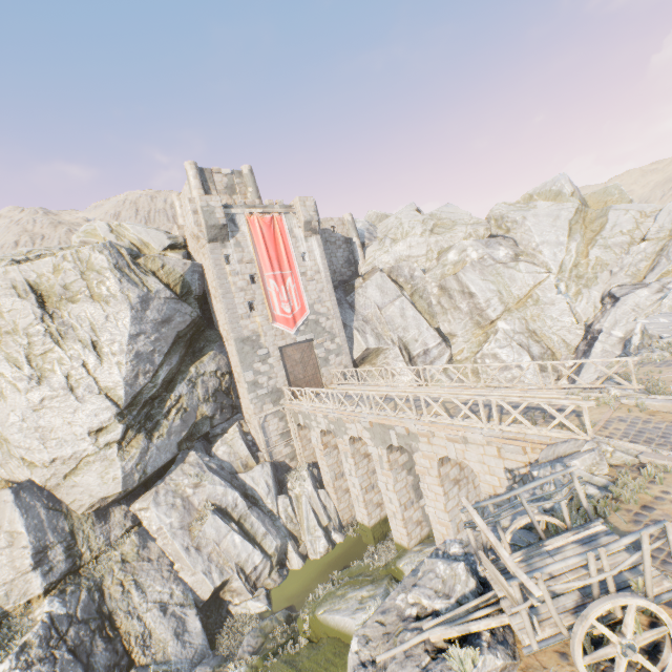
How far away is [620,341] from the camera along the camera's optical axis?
21266mm

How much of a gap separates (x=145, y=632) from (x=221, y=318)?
16.6 meters

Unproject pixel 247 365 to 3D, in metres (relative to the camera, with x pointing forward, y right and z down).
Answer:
(22.61, -5.97, 2.01)

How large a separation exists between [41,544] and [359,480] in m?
15.2

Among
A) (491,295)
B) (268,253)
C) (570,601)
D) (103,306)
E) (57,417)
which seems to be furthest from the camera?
(491,295)

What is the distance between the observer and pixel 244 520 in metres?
19.1

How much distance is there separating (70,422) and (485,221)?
35.8 m

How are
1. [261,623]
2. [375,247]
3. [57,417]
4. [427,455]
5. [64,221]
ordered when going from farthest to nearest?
[64,221], [375,247], [57,417], [261,623], [427,455]

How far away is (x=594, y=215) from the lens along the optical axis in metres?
28.1

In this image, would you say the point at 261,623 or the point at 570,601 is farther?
the point at 261,623

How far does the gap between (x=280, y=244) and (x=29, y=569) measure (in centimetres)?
2181

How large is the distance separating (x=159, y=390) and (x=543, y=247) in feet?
98.6

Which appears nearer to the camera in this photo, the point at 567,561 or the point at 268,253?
the point at 567,561

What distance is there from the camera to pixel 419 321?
29.7 m

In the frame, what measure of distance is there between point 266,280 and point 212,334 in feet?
17.5

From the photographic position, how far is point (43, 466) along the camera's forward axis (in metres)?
16.9

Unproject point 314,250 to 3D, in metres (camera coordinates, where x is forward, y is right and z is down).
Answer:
(26.70, -1.71, -6.80)

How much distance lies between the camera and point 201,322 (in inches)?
918

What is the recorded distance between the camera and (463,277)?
28984 millimetres

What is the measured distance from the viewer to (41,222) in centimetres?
6694

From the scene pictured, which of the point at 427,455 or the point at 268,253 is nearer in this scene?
the point at 427,455

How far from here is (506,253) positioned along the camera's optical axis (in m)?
28.7

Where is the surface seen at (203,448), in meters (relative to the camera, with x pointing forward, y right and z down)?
(21.34, -8.44, 7.17)
